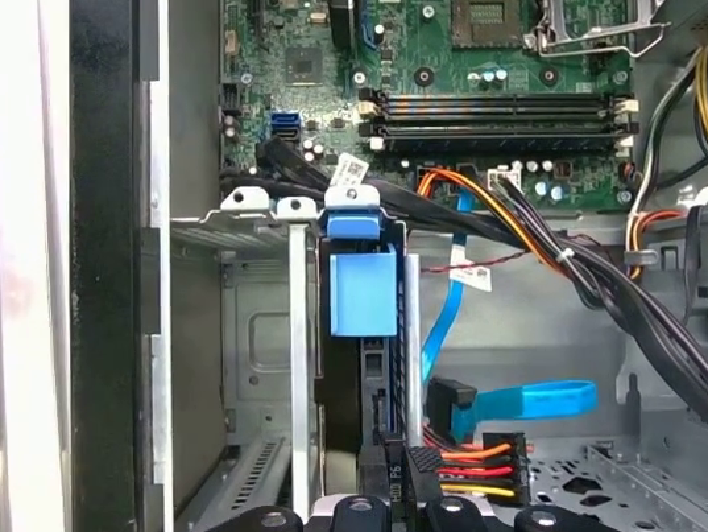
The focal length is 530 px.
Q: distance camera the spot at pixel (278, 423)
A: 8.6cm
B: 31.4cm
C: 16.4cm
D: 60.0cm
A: B
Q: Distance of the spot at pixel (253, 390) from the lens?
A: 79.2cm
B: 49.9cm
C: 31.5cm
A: C
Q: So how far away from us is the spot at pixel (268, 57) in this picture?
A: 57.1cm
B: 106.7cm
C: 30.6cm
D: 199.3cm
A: C
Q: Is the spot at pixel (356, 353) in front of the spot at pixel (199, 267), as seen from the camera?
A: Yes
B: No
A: A
